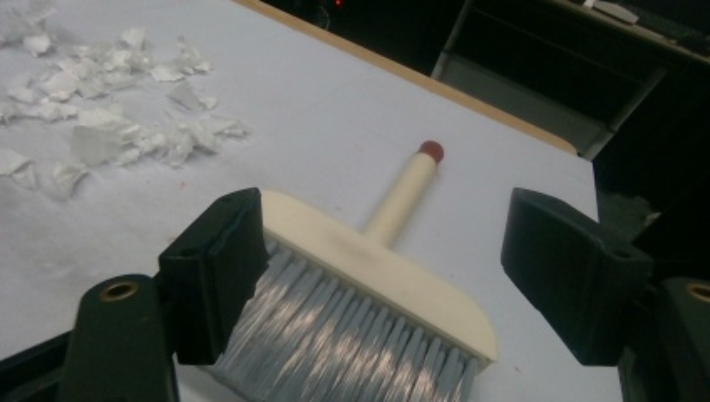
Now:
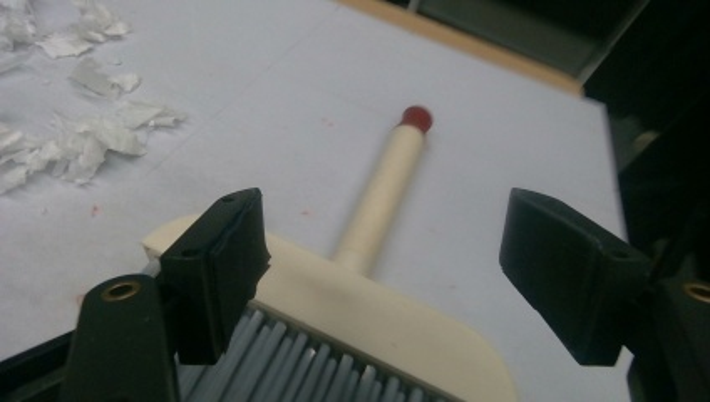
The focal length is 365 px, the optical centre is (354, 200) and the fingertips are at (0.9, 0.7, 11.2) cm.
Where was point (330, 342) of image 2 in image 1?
[356, 286]
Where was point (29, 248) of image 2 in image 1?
[137, 202]
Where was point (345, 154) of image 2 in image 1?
[372, 171]
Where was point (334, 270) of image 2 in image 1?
[363, 240]
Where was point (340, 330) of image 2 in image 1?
[365, 278]
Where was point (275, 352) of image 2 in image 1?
[311, 293]
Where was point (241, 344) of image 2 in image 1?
[286, 286]
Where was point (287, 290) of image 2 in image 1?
[328, 247]
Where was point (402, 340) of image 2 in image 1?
[410, 292]
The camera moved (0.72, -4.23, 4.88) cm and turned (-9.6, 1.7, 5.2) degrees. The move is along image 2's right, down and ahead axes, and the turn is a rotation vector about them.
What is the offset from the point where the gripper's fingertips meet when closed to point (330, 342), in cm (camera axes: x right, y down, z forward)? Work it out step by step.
Same point in image 1: (356, 286)
Lens distortion: small
Without the rotation = (356, 286) rotated by (9.6, -1.7, -5.2) degrees = (350, 223)
Shift in y = 223 − 342 = -119 px
Pixels from centre = 223 − 200 = 23 px
Depth = (focal length × move down − pixels from centre × move ahead) / shift = (365 × (-4.23) − 23 × 4.88) / (-119) = (-1543.95 − 112.24) / (-119) = -1656.19 / (-119) = 13.9 cm
Right of the camera = (x − centre x) × depth / focal length = (330 − 354) × 13.9 / 365 = -0.9 cm
Down from the camera = (y − centre y) × depth / focal length = (342 − 200) × 13.9 / 365 = 5.4 cm
Offset = (right, down, depth) − fingertips = (-0.9, 5.4, 13.9) − (0.9, 0.7, 11.2) = (-1.8, 4.7, 2.7) cm
Would the fingertips close on that exact spot? no
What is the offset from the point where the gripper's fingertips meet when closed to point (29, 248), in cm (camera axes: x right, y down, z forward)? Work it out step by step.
Same point in image 1: (137, 202)
Lens distortion: small
Without the rotation = (137, 202) rotated by (9.6, -1.7, -5.2) degrees = (118, 161)
Shift in x = 118 − 29 = 89 px
Pixels from centre = 118 − 354 = -236 px
Depth = (focal length × move right − pixels from centre × move ahead) / shift = (365 × 0.72 − (-236) × 4.88) / 89 = (262.8 − (-1151.68)) / 89 = 1414.48 / 89 = 15.9 cm
Right of the camera = (x − centre x) × depth / focal length = (29 − 354) × 15.9 / 365 = -14.2 cm
Down from the camera = (y − centre y) × depth / focal length = (248 − 200) × 15.9 / 365 = 2.1 cm
Offset = (right, down, depth) − fingertips = (-14.2, 2.1, 15.9) − (0.9, 0.7, 11.2) = (-15.1, 1.4, 4.7) cm
Would the fingertips close on that exact spot? no
